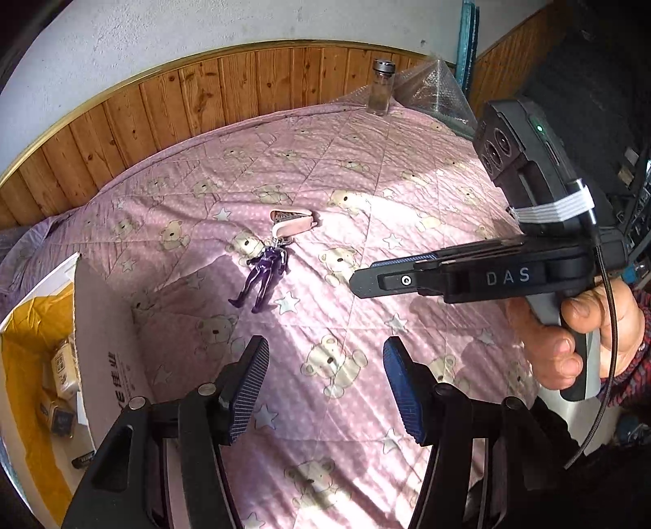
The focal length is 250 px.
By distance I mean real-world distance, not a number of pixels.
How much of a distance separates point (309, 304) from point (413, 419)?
0.216 metres

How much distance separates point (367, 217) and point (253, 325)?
22.2 cm

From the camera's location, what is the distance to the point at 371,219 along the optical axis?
1.182 feet

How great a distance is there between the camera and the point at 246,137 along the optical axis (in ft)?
1.607

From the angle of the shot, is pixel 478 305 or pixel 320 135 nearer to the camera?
pixel 478 305

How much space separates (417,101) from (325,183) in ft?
2.181

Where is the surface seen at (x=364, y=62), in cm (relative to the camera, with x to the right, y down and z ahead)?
(11.6, -62.5, 53.0)

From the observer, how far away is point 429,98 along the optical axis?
2.306ft

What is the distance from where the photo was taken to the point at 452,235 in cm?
35.7

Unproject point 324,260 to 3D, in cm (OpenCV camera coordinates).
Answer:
(-0.1, -2.0, 31.6)

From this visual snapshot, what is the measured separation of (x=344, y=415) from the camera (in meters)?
0.217

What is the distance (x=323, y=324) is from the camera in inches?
10.60

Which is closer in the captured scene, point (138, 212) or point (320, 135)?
point (138, 212)

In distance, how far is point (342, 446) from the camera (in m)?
0.199

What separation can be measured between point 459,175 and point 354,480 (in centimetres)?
57.0

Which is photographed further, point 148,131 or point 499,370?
point 148,131

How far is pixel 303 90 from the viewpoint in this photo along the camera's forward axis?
1.740 ft

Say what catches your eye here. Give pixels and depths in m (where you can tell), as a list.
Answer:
- glass bottle (380, 87)
- pink bear-print quilt (366, 183): 0.410 m
- pink stapler (293, 221): 0.330 m
- purple figurine (270, 261): 0.302 m
- open cardboard box (101, 325)
